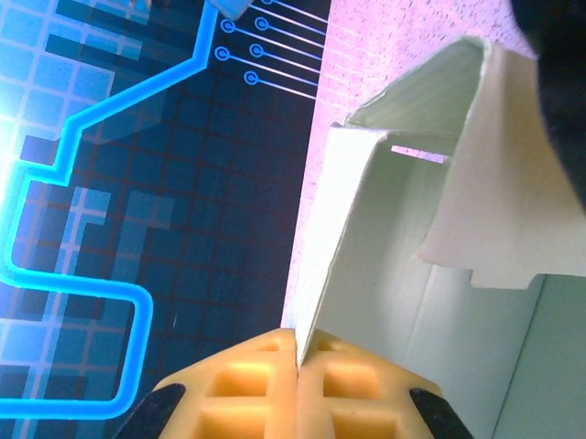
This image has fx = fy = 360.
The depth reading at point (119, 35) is 384mm.
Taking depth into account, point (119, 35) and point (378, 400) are 446mm apart.
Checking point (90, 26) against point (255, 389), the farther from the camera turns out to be point (90, 26).
